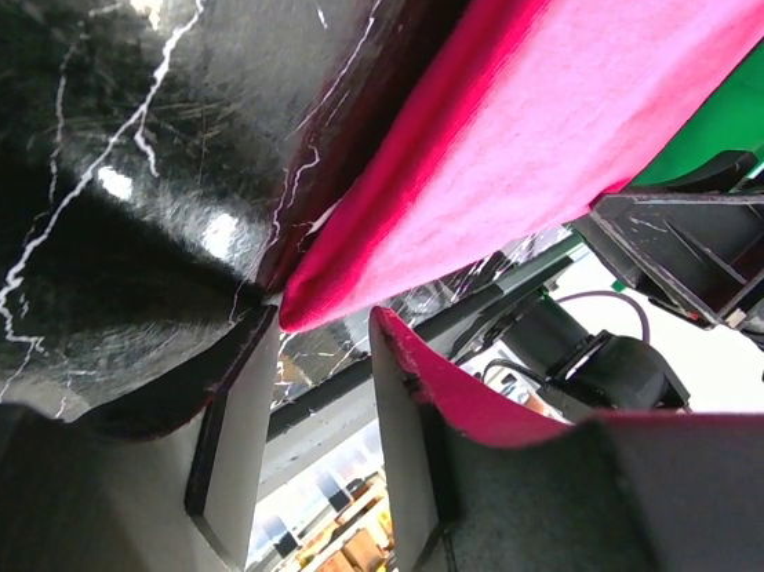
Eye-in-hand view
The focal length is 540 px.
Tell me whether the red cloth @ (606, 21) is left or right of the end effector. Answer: Right.
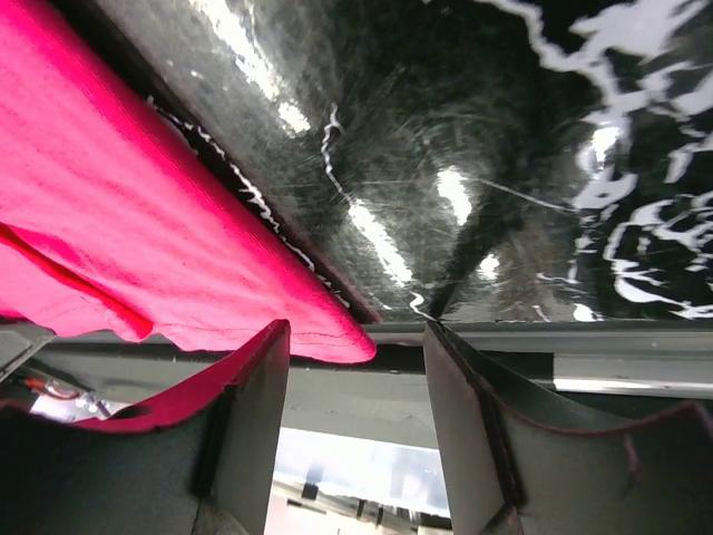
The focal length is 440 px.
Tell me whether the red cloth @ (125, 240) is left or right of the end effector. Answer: Left.
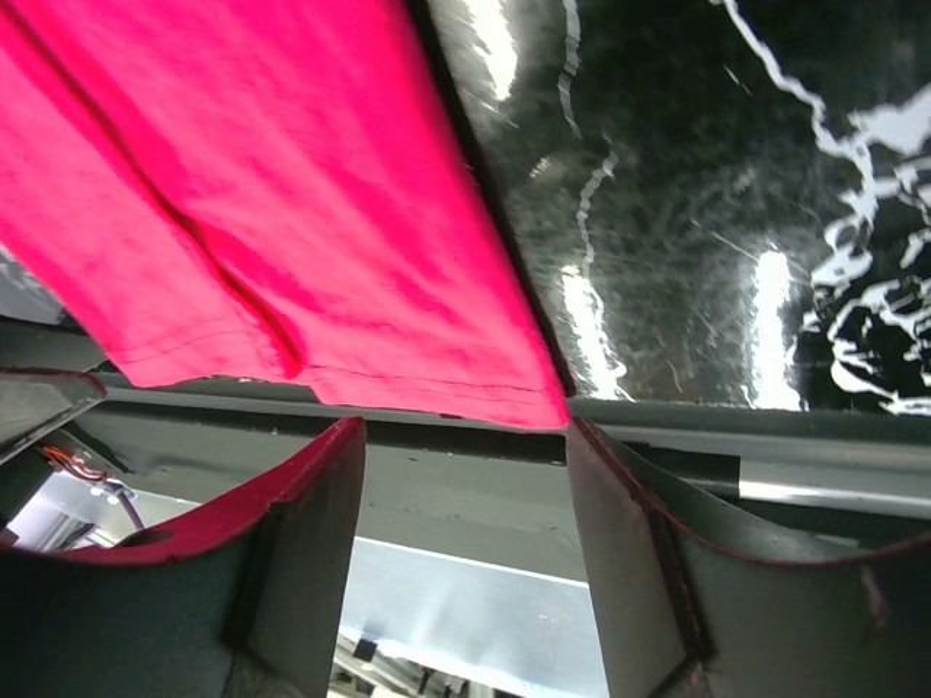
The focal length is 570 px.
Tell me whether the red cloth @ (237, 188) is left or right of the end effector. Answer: Left.
